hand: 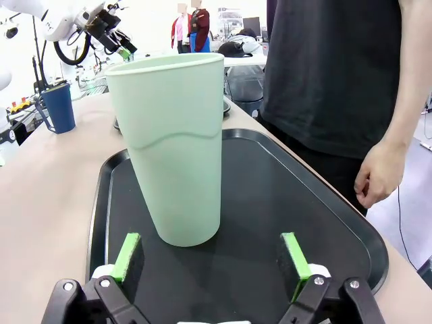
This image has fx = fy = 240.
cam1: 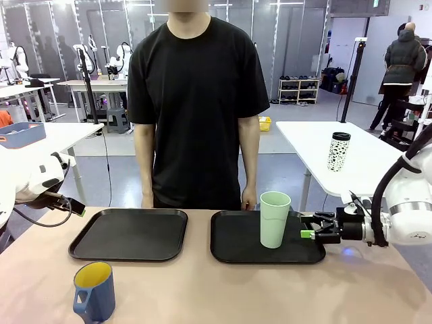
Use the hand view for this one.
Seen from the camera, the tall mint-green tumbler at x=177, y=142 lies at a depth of 16.0 cm.
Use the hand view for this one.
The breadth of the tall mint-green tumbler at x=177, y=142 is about 7.1 cm.
